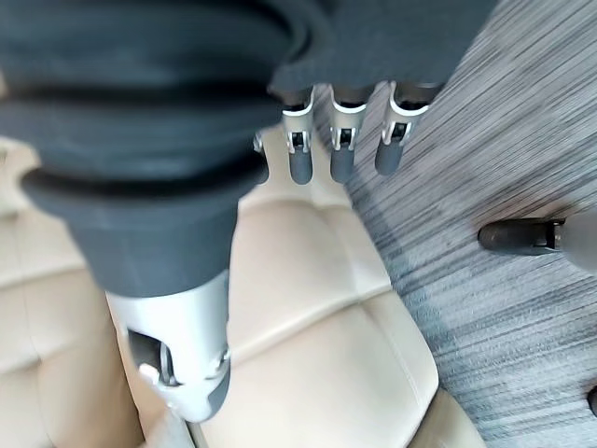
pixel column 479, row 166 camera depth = 57.2 centimetres
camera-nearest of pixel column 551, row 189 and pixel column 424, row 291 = pixel column 551, row 189
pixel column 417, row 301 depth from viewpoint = 65.5 centimetres
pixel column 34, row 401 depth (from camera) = 60.0 centimetres
